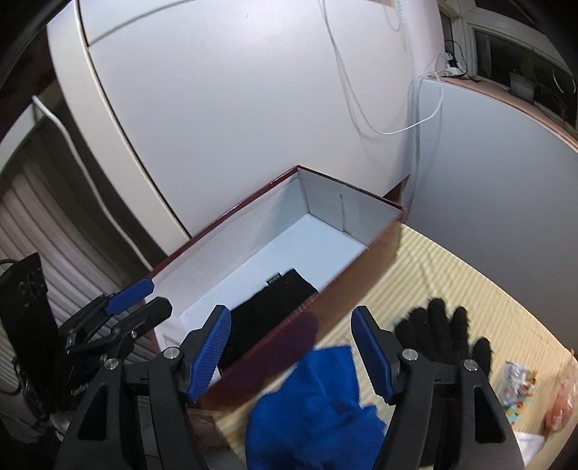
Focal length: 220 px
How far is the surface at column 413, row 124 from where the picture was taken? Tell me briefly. 45.9 cm, roughly.
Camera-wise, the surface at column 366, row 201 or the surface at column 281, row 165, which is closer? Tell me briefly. The surface at column 366, row 201, it seems.
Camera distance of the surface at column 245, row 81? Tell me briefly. Roughly 20.7 cm.
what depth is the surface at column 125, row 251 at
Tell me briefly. Estimated at 33.3 cm.
